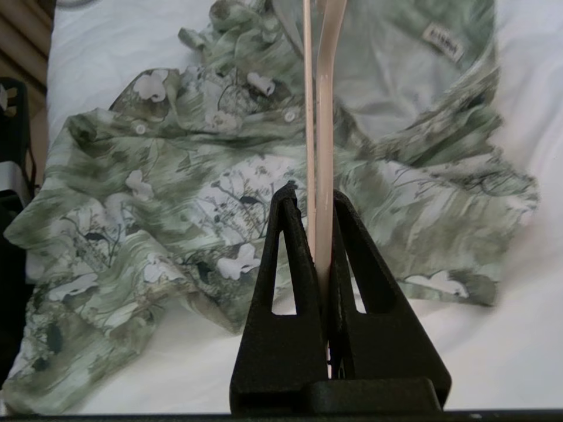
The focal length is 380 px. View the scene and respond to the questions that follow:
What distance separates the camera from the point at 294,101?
0.434 meters

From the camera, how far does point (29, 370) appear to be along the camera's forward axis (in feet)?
1.169

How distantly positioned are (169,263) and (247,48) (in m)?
0.312

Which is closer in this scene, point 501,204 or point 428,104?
point 501,204

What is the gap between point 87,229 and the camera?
41.0cm

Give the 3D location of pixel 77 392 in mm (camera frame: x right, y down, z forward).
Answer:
(-184, 164, 335)

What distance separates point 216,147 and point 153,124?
11.0 centimetres

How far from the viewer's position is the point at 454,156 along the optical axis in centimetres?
32.6

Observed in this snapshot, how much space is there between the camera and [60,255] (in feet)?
1.394

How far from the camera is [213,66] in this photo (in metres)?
0.501

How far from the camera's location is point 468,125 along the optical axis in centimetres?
32.8

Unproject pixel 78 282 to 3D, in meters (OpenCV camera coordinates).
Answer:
(-0.206, 0.073, 0.380)

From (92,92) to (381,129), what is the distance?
1.489 ft

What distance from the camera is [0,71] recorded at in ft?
4.540

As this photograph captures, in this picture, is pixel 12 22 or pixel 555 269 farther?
pixel 12 22

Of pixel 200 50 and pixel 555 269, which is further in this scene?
pixel 200 50

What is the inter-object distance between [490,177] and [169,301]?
1.011 ft

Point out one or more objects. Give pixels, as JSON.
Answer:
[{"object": "hanger", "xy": [324, 88]}]
